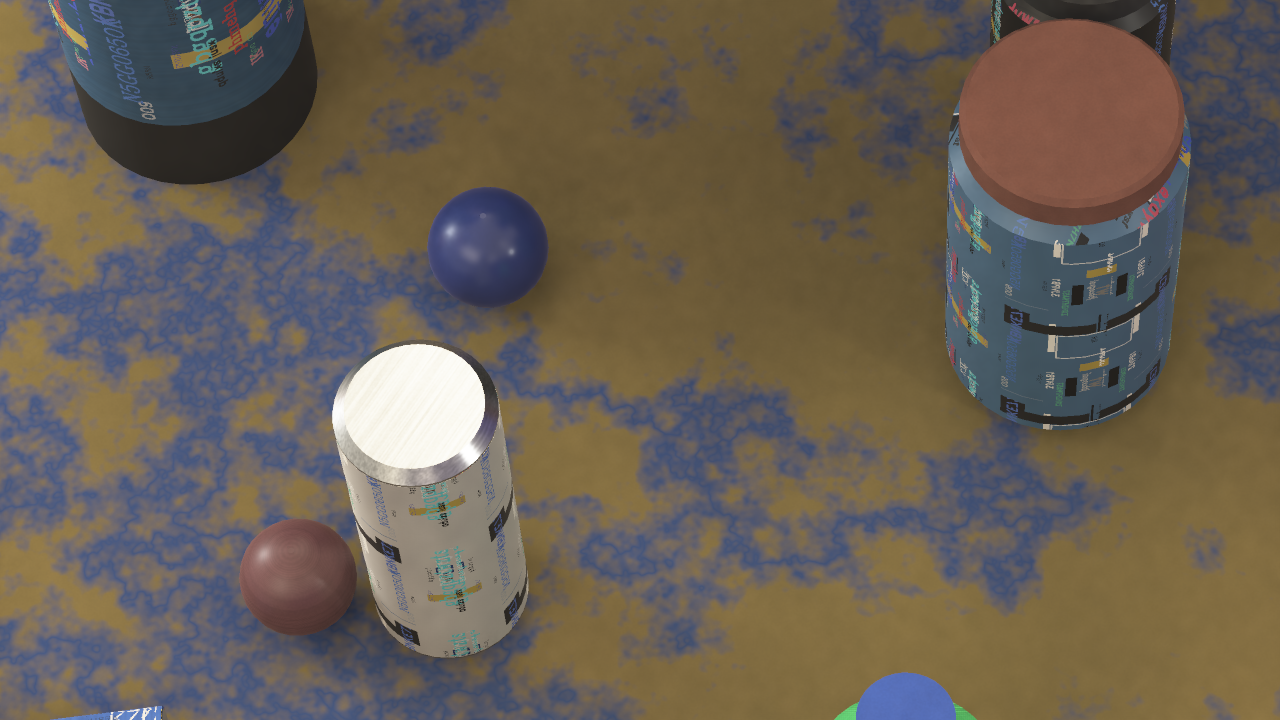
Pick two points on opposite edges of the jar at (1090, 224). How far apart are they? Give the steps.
Real size ≈ 7.7 cm
Opposite edges: (947, 222), (1182, 226)
Apparent size = √((1182 − 947)² + (226 − 222)²) = 235 px
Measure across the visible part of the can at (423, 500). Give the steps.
Real size ≈ 5.2 cm
Opposite edges: (355, 517), (511, 480)
Apparent size = √((511 − 355)² + (517 − 480)²) = 160 px
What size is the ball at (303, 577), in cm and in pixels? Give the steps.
Real size ≈ 3.9 cm
Opposite edges: (239, 577), (356, 577)
Apparent size = 356 − 239 = 117 px
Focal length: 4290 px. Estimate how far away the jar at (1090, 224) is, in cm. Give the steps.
Depth = focal length × real size ÷ apparent size = 4290 × 7.7 ÷ 235 = 140.6 cm
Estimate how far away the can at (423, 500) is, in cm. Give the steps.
Depth = focal length × real size ÷ apparent size = 4290 × 5.2 ÷ 160 = 139.4 cm
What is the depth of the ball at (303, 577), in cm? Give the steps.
Depth = focal length × real size ÷ apparent size = 4290 × 3.9 ÷ 117 = 143.0 cm
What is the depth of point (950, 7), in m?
1.582
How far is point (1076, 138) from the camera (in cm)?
137.4
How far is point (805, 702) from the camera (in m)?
1.447
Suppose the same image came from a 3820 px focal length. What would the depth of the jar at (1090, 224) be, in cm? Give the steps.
Depth = focal length × real size ÷ apparent size = 3820 × 7.7 ÷ 235 = 125.2 cm
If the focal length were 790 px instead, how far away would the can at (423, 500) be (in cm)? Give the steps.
Depth = focal length × real size ÷ apparent size = 790 × 5.2 ÷ 160 = 25.7 cm
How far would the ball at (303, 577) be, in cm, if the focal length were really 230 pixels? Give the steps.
Depth = focal length × real size ÷ apparent size = 230 × 3.9 ÷ 117 = 7.7 cm
